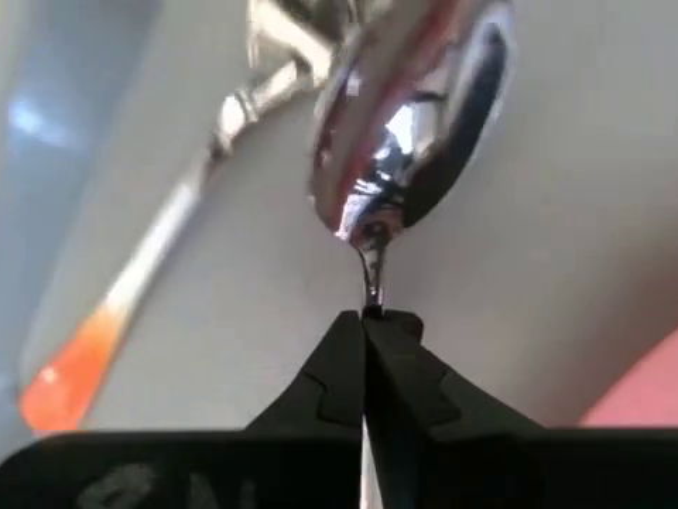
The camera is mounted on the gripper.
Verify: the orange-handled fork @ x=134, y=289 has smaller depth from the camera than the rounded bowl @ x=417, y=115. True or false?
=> false
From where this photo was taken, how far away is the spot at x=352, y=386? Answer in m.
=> roughly 0.067 m
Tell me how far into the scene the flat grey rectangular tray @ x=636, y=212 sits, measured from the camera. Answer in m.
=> roughly 0.095 m
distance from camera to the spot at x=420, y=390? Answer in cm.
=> roughly 6.8 cm
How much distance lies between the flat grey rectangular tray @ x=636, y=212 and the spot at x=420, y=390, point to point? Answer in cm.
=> roughly 6.2 cm
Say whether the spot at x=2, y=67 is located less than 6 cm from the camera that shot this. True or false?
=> false
